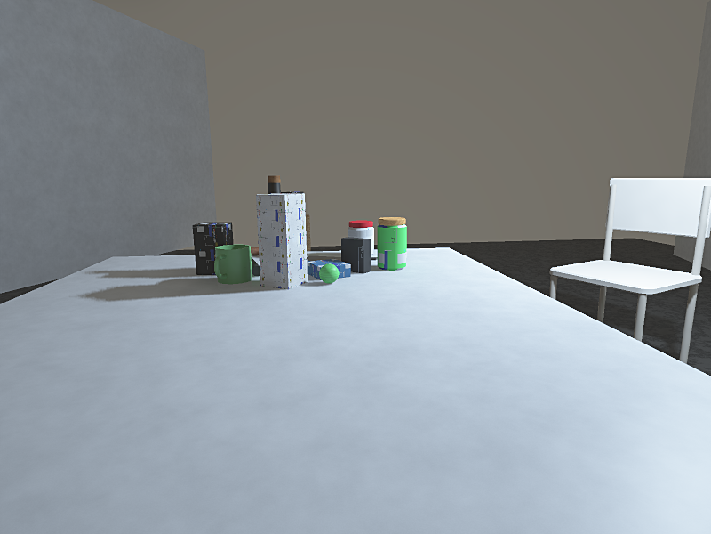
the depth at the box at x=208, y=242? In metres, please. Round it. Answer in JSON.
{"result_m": 1.06}

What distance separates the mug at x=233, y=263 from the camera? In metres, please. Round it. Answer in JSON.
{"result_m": 0.97}

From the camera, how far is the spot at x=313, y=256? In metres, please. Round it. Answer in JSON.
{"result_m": 1.26}

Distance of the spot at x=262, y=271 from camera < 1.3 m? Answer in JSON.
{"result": true}

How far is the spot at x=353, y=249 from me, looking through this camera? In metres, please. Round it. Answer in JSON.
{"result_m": 1.08}

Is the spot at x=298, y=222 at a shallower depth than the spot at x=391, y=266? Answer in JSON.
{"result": true}

